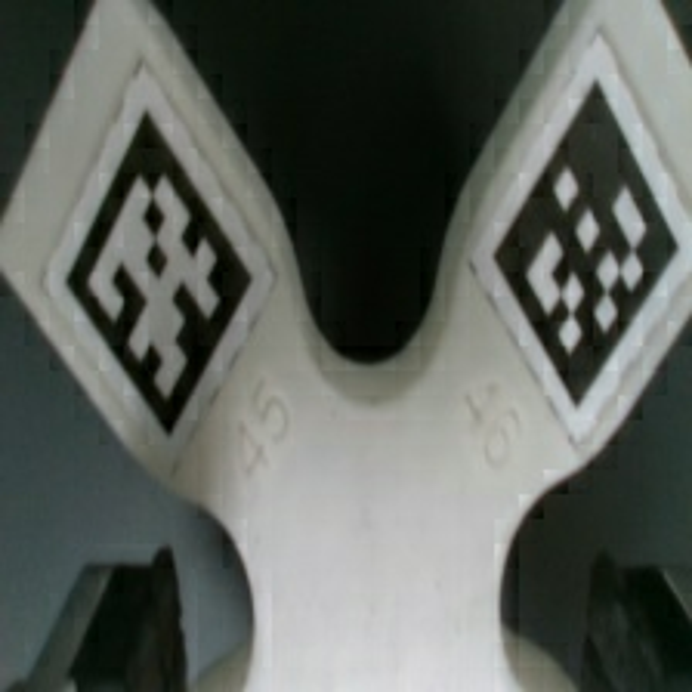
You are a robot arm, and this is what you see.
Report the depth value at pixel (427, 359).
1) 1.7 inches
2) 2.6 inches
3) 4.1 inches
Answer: 2) 2.6 inches
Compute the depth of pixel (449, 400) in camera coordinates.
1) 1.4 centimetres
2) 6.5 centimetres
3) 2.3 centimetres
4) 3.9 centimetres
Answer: 2) 6.5 centimetres
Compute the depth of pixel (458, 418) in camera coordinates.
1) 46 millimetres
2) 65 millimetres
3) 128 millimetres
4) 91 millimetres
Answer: 2) 65 millimetres
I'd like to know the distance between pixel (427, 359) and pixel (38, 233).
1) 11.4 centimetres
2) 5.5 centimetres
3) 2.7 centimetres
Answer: 2) 5.5 centimetres
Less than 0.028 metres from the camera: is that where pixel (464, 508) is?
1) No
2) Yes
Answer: 1) No
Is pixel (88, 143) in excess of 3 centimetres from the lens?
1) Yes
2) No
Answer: 1) Yes
